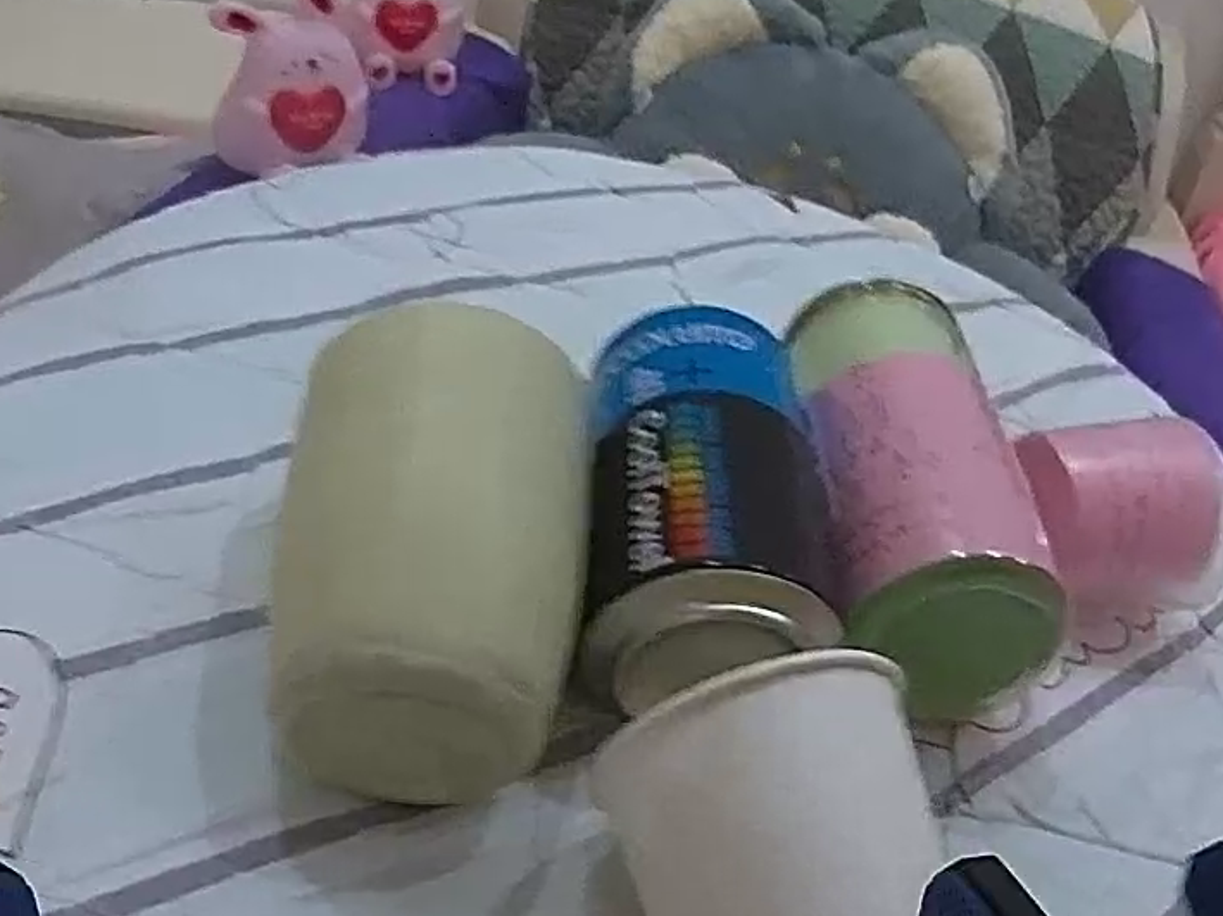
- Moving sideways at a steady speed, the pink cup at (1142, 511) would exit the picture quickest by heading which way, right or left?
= right
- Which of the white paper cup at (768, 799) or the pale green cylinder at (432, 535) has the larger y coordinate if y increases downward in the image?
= the white paper cup
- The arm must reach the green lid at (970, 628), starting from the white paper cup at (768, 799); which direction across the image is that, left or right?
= right
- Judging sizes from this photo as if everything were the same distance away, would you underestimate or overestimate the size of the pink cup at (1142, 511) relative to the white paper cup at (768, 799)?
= underestimate
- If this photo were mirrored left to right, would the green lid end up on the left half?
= yes
